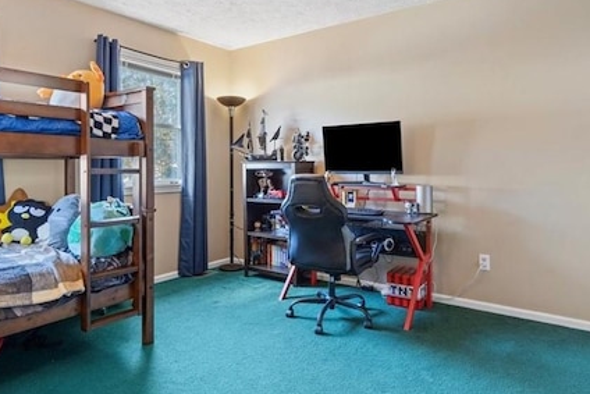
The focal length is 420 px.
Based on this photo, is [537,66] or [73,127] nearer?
[73,127]

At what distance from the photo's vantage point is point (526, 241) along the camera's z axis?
122 inches

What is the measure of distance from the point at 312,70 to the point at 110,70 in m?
1.85

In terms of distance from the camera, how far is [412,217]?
314 centimetres

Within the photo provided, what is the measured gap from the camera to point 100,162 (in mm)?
3540

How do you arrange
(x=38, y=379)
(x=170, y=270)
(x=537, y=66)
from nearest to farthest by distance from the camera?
(x=38, y=379) → (x=537, y=66) → (x=170, y=270)

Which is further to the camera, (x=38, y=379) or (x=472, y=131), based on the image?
(x=472, y=131)

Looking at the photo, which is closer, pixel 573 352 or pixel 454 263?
pixel 573 352

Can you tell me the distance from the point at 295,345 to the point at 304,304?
2.57ft

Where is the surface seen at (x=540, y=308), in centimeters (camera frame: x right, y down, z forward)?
(174, 78, 307)

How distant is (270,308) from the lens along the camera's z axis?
3361 mm

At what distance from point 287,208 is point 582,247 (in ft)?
6.59

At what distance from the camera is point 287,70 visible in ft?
14.1

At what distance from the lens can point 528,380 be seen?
224 centimetres

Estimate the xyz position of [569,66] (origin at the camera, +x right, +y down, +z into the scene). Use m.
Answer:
(1.88, -0.90, 2.84)

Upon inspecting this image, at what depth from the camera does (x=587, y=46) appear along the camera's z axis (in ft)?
9.09

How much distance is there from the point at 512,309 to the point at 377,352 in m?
1.26

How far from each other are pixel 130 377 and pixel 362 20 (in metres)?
3.31

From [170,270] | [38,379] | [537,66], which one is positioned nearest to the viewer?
[38,379]

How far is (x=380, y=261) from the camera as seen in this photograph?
3.79m

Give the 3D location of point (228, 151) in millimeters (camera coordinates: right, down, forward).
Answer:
(-753, -529, 4783)

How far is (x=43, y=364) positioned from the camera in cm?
242

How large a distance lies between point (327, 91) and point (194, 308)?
2286mm
